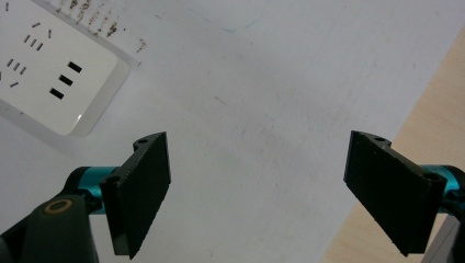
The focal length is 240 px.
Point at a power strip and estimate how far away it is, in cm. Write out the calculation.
Location: (49, 77)
Opposite edges: (20, 109), (70, 26)
Size in pixels = √((70 − 20)² + (109 − 26)²) = 97 px
Physical size ≈ 8.5 cm
Depth = focal length × physical size / size in pixels = 240 × 8.5 / 97 = 21.0 cm
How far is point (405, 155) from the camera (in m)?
0.258
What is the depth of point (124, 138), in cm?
23.8
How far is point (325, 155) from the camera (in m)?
0.249
